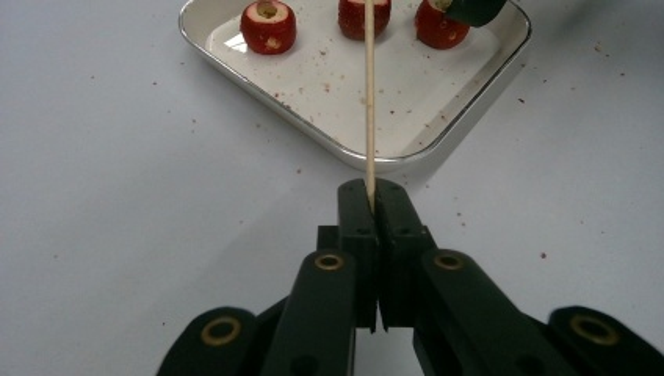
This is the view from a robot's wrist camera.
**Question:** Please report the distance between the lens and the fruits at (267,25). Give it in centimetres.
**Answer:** 17.0 cm

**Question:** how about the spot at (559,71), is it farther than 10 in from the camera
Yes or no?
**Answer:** no

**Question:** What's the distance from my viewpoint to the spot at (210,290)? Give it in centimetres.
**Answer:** 12.3 cm

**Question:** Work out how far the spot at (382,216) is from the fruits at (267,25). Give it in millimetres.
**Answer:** 132 mm

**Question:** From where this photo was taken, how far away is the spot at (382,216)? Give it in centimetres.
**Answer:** 8.2 cm

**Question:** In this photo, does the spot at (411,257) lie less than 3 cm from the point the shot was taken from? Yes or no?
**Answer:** no

